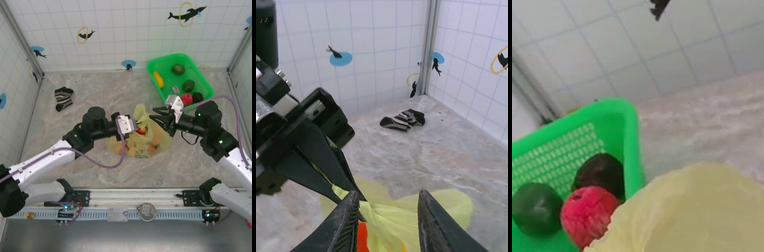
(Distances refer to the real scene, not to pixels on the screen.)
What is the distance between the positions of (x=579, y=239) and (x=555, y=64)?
425 mm

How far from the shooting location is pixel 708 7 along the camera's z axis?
698 mm

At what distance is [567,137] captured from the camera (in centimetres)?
59.0

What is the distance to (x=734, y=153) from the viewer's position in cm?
54.0

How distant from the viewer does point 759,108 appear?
0.581 meters

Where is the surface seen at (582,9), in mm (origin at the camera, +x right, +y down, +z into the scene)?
(-84, -176, 759)

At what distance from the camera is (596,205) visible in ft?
1.601

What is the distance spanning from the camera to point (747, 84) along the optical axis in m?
0.635

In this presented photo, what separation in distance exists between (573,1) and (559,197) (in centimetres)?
32.6

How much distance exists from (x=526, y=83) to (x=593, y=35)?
0.533 feet

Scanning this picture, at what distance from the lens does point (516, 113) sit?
86.6cm

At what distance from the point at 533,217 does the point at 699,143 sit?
0.716 ft

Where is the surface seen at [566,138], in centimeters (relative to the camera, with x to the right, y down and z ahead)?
(-8.8, 1.7, 59.1)

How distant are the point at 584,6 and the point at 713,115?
0.281m

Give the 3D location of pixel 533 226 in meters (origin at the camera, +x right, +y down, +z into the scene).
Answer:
(-0.124, 0.118, 0.555)

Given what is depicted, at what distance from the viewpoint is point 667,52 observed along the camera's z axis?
2.510ft

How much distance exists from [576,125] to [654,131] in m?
0.122

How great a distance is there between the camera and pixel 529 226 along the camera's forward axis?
1.823 ft
